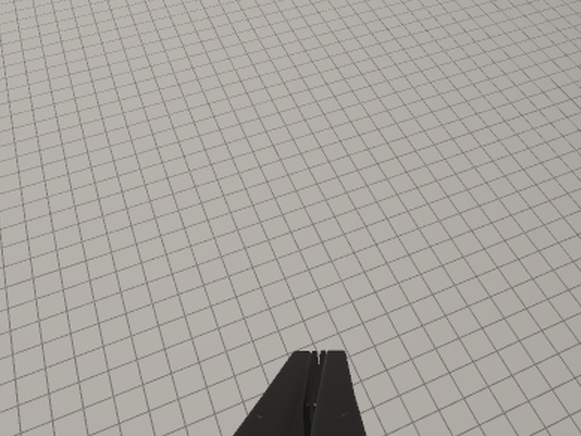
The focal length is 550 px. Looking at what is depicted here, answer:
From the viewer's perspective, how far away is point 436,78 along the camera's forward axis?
1.097 ft

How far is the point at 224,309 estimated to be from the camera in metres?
0.25

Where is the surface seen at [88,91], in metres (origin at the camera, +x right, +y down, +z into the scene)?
(-0.119, -0.075, 0.347)

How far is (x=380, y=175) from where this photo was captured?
0.29 meters

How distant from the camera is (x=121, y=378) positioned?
0.775ft

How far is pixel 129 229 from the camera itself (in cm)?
28.2

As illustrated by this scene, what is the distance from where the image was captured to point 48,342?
249 millimetres

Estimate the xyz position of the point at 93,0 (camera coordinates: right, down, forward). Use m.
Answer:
(-0.136, -0.152, 0.404)

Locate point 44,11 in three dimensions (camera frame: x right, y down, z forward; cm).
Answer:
(-16.6, -14.1, 40.0)

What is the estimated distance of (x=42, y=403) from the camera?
233 millimetres

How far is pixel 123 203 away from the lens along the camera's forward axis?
29.2 cm

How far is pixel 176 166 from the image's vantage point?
0.30m
